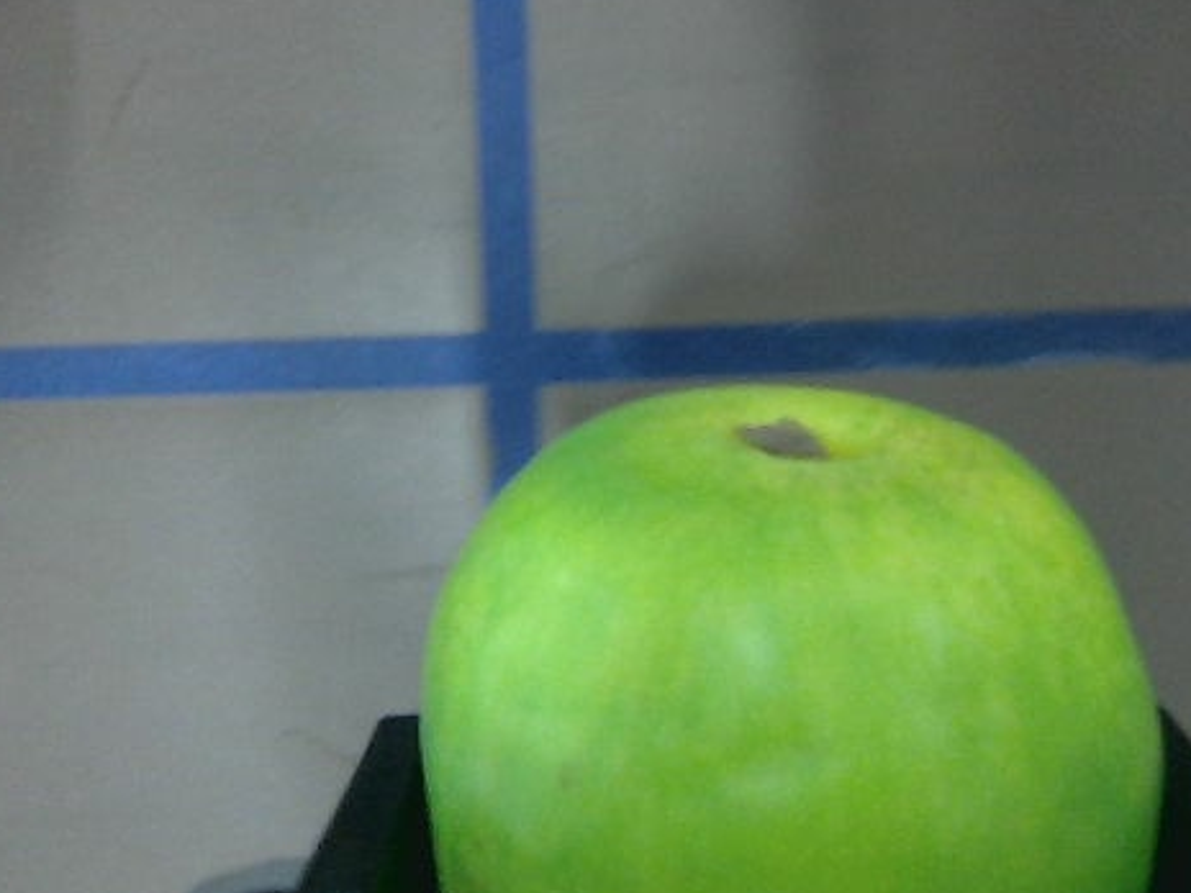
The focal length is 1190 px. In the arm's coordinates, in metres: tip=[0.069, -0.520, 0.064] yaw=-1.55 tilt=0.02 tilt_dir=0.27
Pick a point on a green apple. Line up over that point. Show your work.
Green apple: at (781, 660)
Spot straight below the gripper: (764, 747)
Gap right in the image ≈ 0.001 m
Gap up in the image ≈ 0.025 m
Image right, in the arm's axes = (cos(yaw), sin(yaw)) = (cos(-1.55), sin(-1.55)) = (0.021, -1.000)
Image up, in the arm's axes = (-sin(yaw), cos(yaw)) = (1.000, 0.021)
Move = gap right * image right + gap up * image up = 0.001 * (0.021, -1.000) + 0.025 * (1.000, 0.021) = (0.025, 0.000) m
Target = tip + move = (0.069, -0.520) + (0.025, 0.000) = (0.094, -0.520) m
Distance to move = sqrt(0.025^2 + 0.000^2) = 0.025 m
Lined up before the move (within 0.02 m)? 0.025 >= 0.02, so no
